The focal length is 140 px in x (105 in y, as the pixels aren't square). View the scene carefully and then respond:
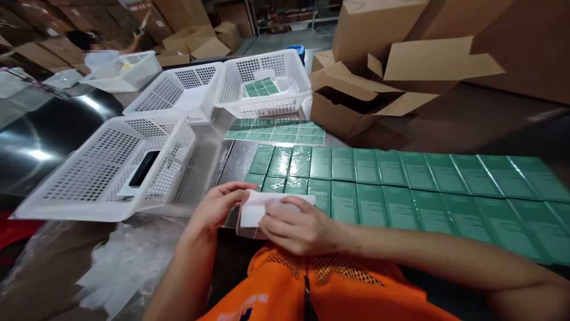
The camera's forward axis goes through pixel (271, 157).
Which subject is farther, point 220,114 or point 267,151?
point 220,114

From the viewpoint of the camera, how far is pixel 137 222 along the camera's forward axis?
696 mm

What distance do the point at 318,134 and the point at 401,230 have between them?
0.346 m

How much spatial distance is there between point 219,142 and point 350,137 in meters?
0.497

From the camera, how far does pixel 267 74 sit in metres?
0.648

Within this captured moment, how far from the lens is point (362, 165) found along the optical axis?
0.337 meters

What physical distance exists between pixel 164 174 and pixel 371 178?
0.522 m

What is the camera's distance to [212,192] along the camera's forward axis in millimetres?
244

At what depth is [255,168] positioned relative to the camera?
376 mm

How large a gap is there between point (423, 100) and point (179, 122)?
0.597 meters

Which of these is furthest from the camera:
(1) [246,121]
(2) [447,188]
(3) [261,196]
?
(1) [246,121]

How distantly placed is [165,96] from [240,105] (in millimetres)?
460

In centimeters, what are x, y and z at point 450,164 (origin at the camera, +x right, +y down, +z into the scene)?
(40.6, 2.0, 31.8)

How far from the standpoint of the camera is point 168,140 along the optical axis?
0.378 metres

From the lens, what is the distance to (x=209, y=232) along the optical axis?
226 millimetres

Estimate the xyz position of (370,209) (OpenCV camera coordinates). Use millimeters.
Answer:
(200, 139, 283)

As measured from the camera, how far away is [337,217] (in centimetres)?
28.2

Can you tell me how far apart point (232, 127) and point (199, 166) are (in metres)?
0.228

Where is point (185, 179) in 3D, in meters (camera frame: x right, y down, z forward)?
(-0.285, 0.093, 0.463)

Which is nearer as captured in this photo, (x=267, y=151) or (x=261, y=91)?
(x=267, y=151)

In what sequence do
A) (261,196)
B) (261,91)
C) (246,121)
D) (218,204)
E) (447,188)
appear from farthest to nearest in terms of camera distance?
1. (261,91)
2. (246,121)
3. (447,188)
4. (261,196)
5. (218,204)

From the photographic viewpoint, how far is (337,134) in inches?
16.88

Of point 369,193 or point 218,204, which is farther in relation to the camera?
point 369,193
